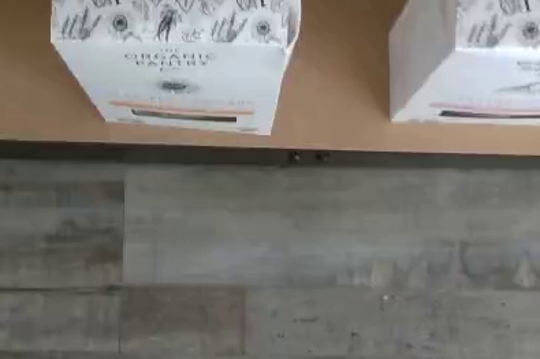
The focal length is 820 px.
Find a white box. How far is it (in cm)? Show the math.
Pixel: (177, 22)
Endpoints: (51, 19), (297, 34)
Apparent size = √((297 − 51)² + (34 − 19)²) = 246 px
True size ≈ 12.2 cm
Depth = focal length × true size ÷ apparent size = 820 × 12.2 ÷ 246 = 40.7 cm
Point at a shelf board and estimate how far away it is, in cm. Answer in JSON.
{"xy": [14, 107], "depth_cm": 59.5}
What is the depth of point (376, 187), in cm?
65.1
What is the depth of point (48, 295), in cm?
65.0
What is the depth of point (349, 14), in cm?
59.6
